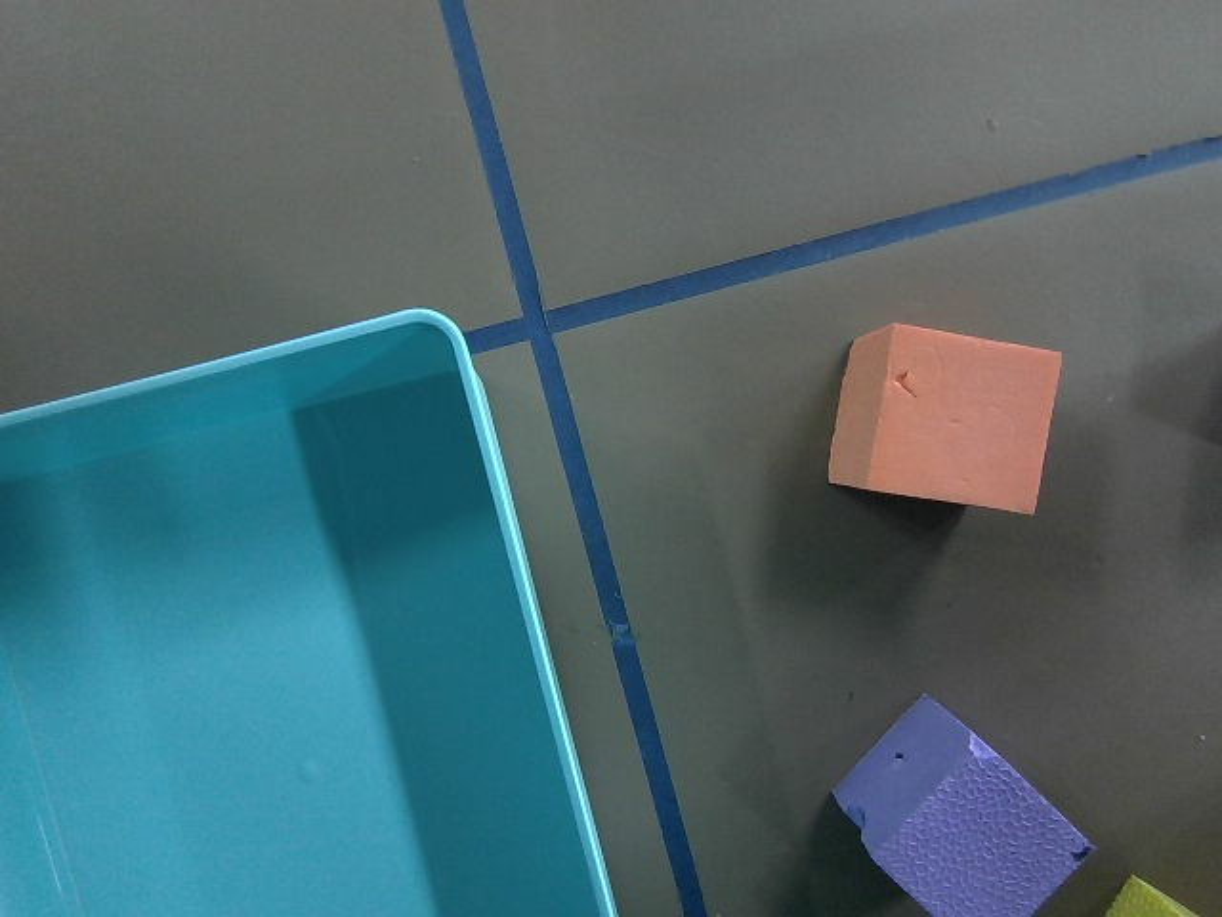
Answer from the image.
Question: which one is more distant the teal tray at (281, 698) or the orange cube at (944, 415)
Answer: the teal tray

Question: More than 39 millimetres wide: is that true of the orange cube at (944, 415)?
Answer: yes

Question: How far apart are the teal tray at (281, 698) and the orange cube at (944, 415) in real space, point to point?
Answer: approximately 28.8 centimetres

